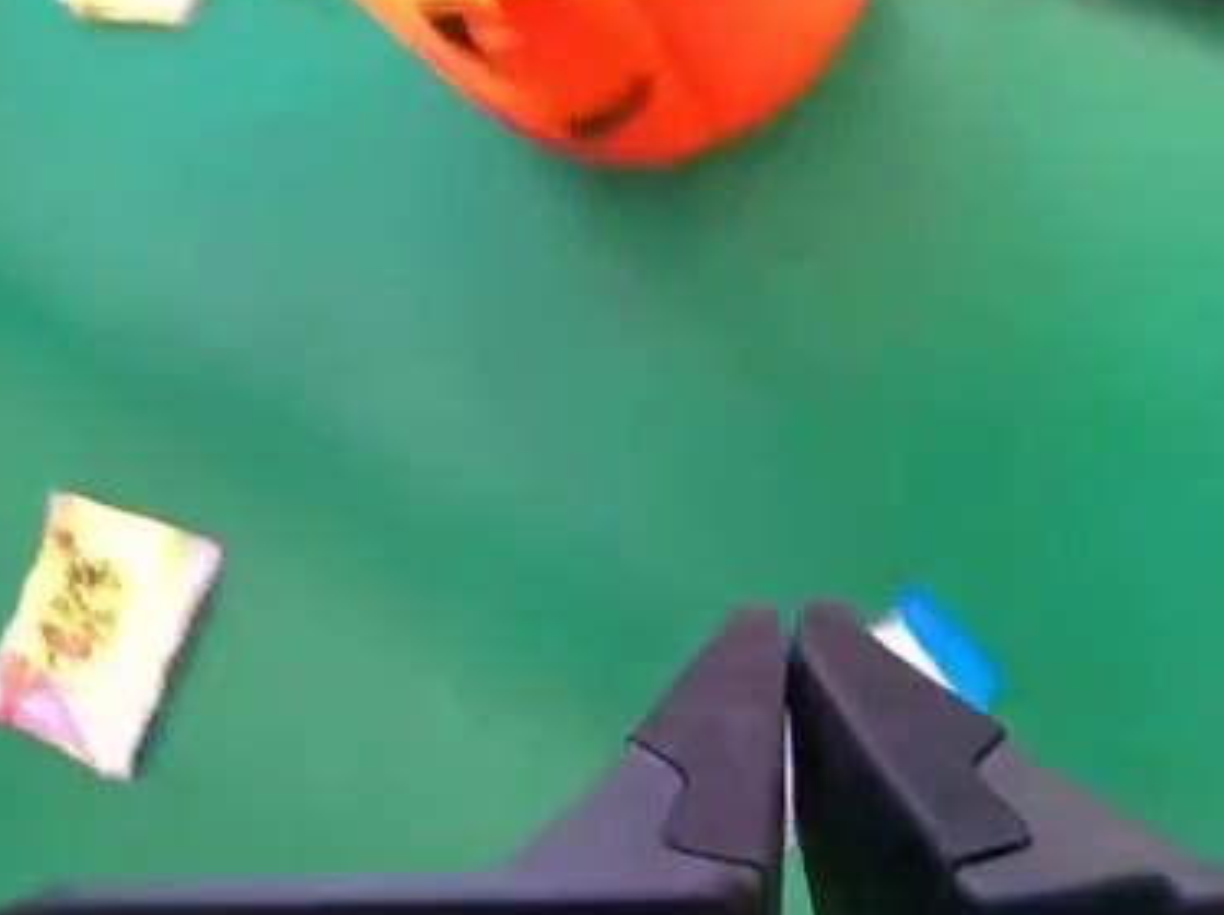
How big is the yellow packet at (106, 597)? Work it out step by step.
Real size ≈ 8.3 cm
Endpoints: (46, 740), (141, 517)
Size in the image = √((141 - 46)² + (740 - 517)²) = 242 px
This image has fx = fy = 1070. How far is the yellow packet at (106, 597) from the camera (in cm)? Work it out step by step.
Distance = focal length · real size / size in the image = 1070 · 8.3 / 242 = 36.7 cm
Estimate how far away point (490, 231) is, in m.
0.376
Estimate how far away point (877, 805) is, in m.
0.070
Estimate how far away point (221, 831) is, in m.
0.339
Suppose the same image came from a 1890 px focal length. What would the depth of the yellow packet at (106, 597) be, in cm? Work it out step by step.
Distance = focal length · real size / size in the image = 1890 · 8.3 / 242 = 64.8 cm
